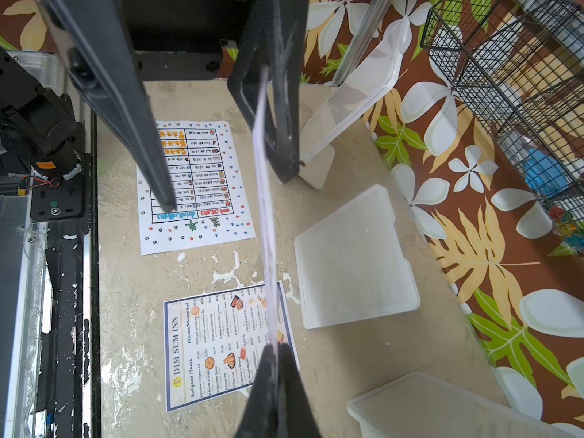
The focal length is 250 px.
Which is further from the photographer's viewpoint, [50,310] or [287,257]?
[287,257]

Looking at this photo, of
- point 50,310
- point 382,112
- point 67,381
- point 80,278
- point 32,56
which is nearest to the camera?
point 67,381

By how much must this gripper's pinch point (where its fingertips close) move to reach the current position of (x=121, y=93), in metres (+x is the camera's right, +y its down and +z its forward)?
(-0.048, -0.087, -0.022)

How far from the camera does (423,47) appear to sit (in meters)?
0.608

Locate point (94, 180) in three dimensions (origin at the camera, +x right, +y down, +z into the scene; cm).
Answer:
(-38.2, -7.0, 44.6)

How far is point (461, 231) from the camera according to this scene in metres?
0.611

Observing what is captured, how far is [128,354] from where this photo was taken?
0.350 m

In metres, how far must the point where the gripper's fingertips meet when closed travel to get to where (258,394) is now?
0.026

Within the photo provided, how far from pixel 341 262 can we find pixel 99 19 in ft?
1.253

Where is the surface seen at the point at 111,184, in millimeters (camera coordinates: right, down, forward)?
(-345, -61, 444)

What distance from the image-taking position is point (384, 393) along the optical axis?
17.18 inches

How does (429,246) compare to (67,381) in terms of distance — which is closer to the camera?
(67,381)

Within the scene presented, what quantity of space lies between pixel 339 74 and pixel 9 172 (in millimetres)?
888

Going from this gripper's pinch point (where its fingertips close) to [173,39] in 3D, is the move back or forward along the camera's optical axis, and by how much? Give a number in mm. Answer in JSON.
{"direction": "forward", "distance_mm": 25}

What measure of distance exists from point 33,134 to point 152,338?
316 millimetres

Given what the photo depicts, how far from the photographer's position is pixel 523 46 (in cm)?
46.6

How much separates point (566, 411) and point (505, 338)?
0.125 metres

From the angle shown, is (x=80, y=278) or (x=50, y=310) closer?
(x=50, y=310)

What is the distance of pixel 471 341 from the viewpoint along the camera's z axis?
1.880 ft

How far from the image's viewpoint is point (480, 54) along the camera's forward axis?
0.522 meters

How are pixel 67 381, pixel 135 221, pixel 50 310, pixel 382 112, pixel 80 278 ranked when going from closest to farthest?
pixel 67 381 < pixel 50 310 < pixel 80 278 < pixel 135 221 < pixel 382 112

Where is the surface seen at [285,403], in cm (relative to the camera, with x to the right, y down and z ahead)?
(-0.2, 4.7, 6.7)

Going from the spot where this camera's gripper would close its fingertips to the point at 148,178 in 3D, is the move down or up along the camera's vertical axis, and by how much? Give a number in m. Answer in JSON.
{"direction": "up", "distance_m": 0.064}

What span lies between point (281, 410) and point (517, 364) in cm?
71.5

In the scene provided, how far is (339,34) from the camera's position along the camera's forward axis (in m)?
0.747

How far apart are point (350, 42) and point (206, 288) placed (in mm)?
795

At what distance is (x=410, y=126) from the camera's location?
68.9 cm
